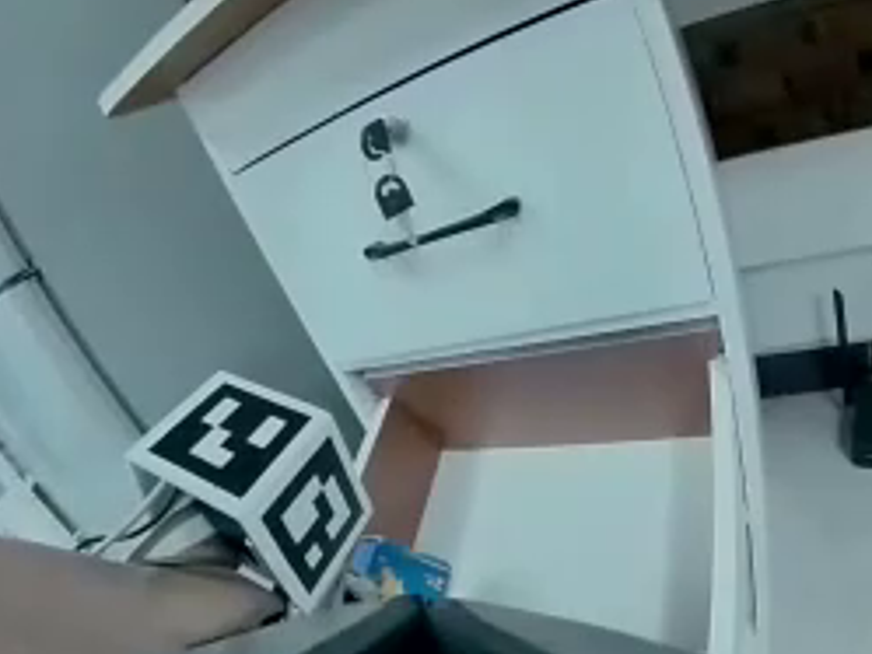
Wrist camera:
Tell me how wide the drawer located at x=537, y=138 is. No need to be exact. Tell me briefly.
Around 18 cm across.

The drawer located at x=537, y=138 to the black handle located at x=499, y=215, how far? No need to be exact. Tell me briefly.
Looks like 5 cm.

